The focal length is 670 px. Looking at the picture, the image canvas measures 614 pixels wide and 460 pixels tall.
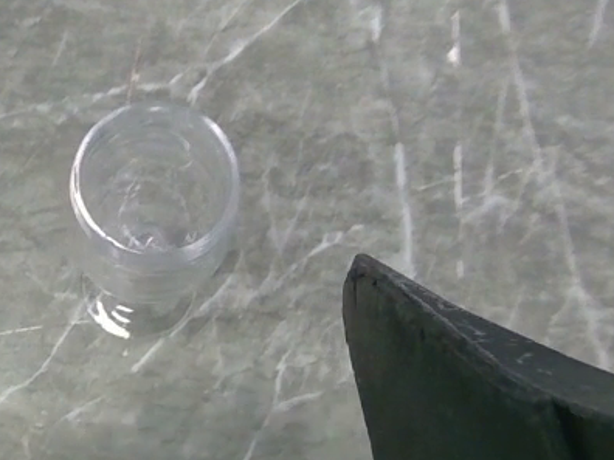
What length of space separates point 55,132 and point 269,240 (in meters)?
0.152

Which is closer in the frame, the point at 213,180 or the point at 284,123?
the point at 213,180

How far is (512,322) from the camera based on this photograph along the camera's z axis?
44.9cm

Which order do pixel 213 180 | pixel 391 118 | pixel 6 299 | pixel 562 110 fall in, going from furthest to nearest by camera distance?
pixel 562 110 > pixel 391 118 > pixel 6 299 > pixel 213 180

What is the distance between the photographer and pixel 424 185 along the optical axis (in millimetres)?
462

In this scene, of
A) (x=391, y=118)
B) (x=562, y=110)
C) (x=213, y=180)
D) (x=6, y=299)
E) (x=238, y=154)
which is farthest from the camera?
(x=562, y=110)

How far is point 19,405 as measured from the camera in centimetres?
35.2

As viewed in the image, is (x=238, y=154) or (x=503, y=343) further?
(x=238, y=154)

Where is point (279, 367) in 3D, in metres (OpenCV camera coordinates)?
(-0.017, 0.080, 0.400)

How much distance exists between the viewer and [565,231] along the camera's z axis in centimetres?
47.9

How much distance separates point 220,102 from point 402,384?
13.66 inches

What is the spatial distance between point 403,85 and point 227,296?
7.74 inches

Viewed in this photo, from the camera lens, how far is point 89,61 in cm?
42.2

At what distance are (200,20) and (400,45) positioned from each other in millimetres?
144

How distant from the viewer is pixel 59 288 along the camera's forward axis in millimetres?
376

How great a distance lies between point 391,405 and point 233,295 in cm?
28.7

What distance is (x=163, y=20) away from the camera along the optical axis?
44.6 cm

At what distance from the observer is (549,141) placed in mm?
498

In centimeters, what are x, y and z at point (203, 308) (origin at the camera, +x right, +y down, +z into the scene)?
(-6.2, 4.7, 39.6)

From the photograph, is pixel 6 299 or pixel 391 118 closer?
pixel 6 299

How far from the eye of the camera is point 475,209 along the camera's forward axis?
0.466m

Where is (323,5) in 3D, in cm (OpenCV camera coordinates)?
(1.1, -16.2, 48.4)

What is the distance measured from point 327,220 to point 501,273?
115 mm
